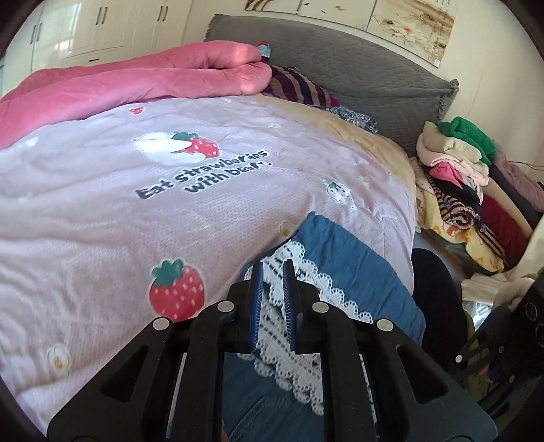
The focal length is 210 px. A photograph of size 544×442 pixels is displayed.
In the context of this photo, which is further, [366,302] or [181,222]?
[181,222]

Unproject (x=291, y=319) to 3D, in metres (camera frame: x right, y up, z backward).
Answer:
(0.008, -0.042, -0.078)

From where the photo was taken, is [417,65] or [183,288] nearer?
[183,288]

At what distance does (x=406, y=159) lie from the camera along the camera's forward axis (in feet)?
2.747

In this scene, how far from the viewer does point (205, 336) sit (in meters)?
0.061

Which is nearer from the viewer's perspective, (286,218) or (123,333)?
(123,333)

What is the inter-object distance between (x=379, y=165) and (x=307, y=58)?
3.903 ft

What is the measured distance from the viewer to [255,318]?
77 mm

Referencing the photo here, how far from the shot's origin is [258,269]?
0.117 m

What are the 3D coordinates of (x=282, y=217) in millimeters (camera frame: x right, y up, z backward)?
(14, 0, -282)

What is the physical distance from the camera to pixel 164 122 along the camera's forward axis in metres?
0.383

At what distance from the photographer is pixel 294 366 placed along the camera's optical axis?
0.430 ft

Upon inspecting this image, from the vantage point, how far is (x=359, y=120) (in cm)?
103.3

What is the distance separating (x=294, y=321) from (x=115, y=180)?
0.298 m

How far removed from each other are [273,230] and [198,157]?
189 millimetres

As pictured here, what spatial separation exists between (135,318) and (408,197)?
23.31 inches

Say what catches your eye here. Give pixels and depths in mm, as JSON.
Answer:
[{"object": "rolled pink blanket", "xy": [135, 78], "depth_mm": 406}, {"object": "pale pink quilt", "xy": [101, 203], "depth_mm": 203}, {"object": "grey quilted headboard", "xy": [340, 64], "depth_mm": 1072}]

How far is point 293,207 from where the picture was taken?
304mm
